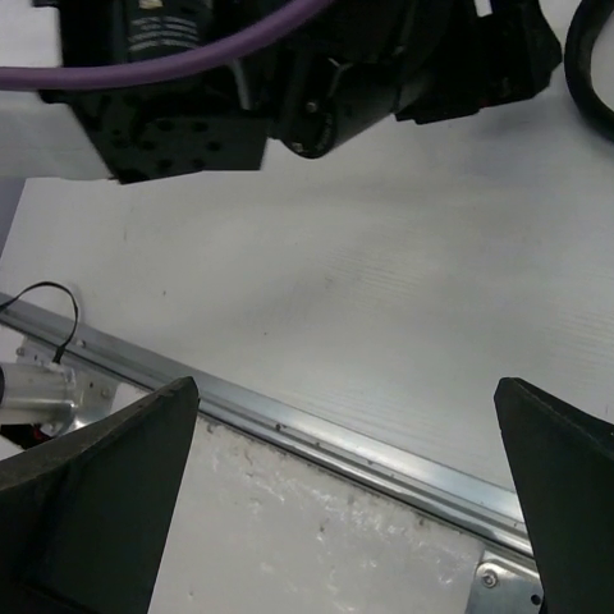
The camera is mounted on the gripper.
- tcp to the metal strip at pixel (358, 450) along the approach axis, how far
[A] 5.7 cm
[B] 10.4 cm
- [B] 10.4 cm
